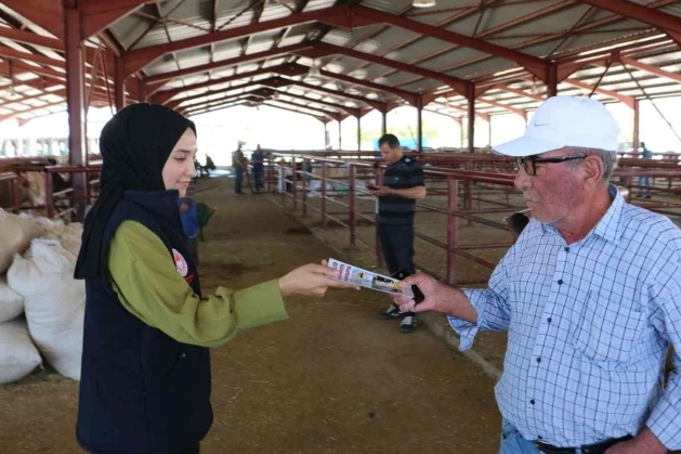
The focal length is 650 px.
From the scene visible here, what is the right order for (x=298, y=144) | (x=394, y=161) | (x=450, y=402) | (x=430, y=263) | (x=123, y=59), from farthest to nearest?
(x=298, y=144), (x=123, y=59), (x=430, y=263), (x=394, y=161), (x=450, y=402)

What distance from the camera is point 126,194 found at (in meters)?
1.52

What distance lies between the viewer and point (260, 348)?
452 centimetres

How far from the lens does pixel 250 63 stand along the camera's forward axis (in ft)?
71.6

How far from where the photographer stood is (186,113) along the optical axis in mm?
34118

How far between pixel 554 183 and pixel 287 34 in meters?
17.4

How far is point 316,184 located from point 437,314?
11272 millimetres

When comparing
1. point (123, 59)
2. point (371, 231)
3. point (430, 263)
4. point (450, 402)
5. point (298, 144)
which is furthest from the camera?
point (298, 144)

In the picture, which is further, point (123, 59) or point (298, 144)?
point (298, 144)

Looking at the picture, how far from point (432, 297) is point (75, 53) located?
8.45 metres

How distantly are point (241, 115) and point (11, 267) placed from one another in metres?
39.1

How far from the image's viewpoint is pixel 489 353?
4103 millimetres

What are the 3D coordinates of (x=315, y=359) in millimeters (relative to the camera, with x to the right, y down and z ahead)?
(-166, 882, 4300)

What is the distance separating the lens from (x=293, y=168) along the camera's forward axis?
12320 mm

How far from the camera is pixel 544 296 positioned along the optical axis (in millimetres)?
1498

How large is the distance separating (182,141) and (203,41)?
13.2 meters

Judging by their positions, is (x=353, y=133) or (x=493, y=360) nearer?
(x=493, y=360)

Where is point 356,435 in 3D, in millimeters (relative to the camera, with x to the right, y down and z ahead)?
(80, 1028, 3181)

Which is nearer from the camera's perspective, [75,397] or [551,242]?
[551,242]

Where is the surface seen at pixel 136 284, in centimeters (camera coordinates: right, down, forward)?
(-46, 13, 145)

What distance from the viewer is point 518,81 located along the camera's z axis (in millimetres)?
21380

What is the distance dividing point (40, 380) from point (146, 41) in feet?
37.1

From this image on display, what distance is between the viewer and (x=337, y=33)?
18.1 metres
